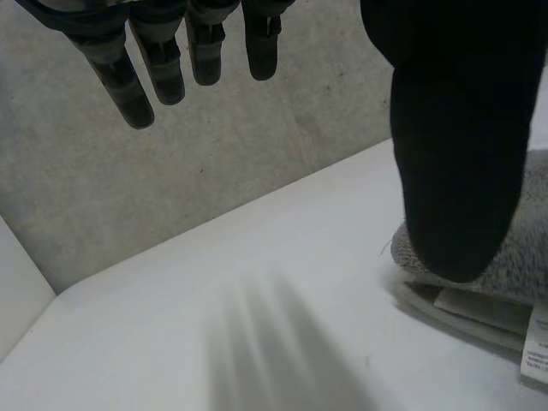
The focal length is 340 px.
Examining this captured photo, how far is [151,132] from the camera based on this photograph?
2.064ft

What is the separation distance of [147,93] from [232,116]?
160 millimetres

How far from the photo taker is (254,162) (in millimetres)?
693

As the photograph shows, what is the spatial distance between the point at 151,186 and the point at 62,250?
207 mm

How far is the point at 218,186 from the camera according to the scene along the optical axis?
2.243 feet

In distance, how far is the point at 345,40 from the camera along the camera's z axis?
27.08 inches

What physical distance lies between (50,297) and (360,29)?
80.7 centimetres

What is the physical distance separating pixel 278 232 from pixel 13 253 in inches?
19.00

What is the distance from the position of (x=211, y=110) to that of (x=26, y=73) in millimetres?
311

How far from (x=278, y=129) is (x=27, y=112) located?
449 mm

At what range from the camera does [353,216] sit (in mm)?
457

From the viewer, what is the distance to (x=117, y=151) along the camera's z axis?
0.622m

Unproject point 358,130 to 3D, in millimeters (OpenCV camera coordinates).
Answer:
(183, -171, 738)

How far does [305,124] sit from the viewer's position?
704 millimetres

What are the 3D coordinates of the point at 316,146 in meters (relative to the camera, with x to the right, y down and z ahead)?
(0.089, -0.132, 0.720)

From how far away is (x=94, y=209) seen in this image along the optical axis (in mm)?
633

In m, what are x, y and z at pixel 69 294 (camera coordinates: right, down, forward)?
(-0.370, 0.157, 0.602)

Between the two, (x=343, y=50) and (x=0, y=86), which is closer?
(x=0, y=86)

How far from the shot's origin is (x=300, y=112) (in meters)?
0.695

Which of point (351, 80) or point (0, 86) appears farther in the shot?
point (351, 80)
